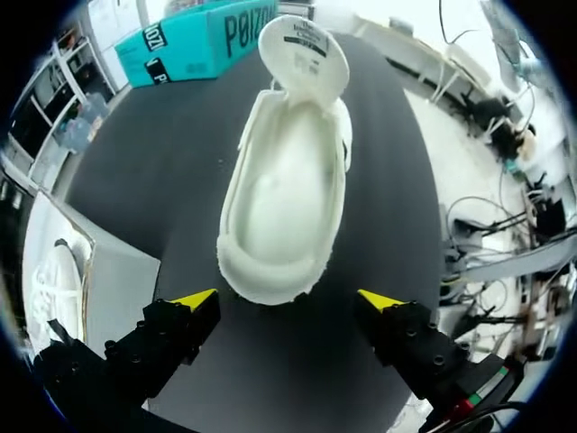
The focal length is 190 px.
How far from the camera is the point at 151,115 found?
0.240 m

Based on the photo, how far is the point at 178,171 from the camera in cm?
20.9

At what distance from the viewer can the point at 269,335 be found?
0.549 ft

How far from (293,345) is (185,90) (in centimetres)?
44.4

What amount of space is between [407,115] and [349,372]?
1.491 ft

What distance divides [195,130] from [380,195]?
274 mm

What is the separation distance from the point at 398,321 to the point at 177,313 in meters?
0.098

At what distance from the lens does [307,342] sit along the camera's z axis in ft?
0.551

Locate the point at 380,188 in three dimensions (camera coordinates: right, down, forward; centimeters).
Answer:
(11.9, -4.3, 22.7)

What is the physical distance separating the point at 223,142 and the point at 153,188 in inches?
4.39

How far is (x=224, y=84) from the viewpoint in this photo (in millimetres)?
271

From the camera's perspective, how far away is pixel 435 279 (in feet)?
0.650

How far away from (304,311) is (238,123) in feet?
0.838

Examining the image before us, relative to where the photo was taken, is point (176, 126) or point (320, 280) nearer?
point (320, 280)

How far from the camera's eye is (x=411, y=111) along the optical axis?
307mm

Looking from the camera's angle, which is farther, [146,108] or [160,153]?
[146,108]

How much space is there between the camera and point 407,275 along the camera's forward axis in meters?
0.197

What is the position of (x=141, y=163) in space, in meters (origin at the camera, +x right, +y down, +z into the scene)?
(-0.219, -0.086, 0.208)

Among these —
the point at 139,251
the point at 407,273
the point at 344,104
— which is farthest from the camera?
the point at 344,104

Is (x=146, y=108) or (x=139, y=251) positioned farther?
(x=146, y=108)

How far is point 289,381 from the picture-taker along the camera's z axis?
153 mm

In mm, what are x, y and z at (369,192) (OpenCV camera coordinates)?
(100, -37, 224)

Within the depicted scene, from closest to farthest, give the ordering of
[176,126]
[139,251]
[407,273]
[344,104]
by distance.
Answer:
[139,251] → [407,273] → [176,126] → [344,104]
